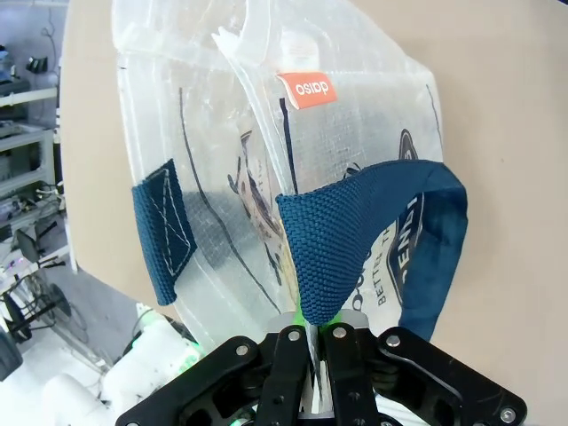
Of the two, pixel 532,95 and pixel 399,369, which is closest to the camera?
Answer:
Pixel 399,369.
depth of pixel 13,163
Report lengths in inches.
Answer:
About 60.4 inches.
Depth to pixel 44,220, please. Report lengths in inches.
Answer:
About 75.7 inches.
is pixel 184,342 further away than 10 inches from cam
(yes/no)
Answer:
Yes.
